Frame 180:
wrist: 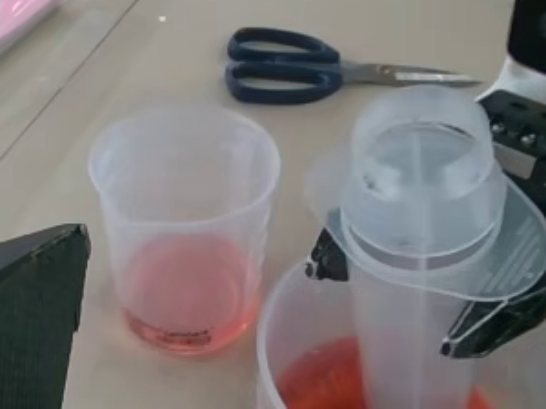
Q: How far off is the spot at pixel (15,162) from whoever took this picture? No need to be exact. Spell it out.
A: forty-one centimetres
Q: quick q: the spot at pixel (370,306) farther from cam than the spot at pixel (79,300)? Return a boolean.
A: true
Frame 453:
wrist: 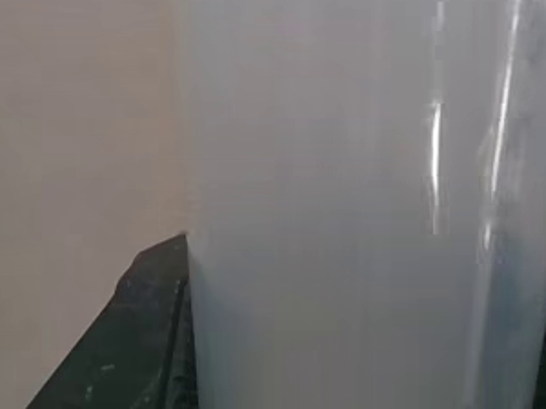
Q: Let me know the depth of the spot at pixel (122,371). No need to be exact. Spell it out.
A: six centimetres
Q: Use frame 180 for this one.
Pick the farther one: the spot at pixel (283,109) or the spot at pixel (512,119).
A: the spot at pixel (283,109)
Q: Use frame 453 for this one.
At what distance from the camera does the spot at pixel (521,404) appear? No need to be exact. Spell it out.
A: seven centimetres
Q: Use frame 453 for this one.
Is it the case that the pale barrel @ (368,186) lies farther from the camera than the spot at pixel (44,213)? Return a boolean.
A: false
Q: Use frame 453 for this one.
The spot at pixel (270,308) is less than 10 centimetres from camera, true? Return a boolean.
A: true
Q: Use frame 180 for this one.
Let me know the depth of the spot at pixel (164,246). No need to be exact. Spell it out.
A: twenty-eight centimetres
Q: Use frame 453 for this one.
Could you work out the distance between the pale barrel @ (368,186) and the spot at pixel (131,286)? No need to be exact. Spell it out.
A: three centimetres
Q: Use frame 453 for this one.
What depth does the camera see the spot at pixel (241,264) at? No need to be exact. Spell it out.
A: seven centimetres
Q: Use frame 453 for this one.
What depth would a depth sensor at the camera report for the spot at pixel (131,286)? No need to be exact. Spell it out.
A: seven centimetres
